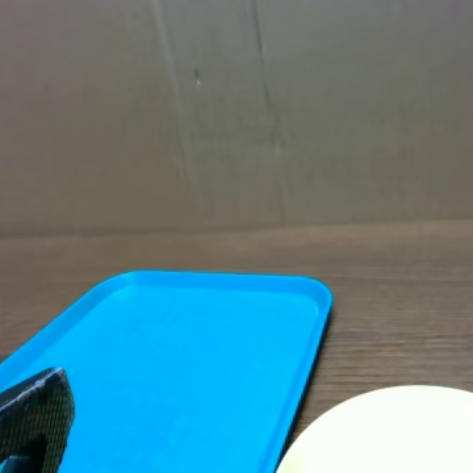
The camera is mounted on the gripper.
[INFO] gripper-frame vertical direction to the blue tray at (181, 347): down
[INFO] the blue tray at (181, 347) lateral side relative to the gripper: left
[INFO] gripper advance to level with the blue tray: 25.9 centimeters
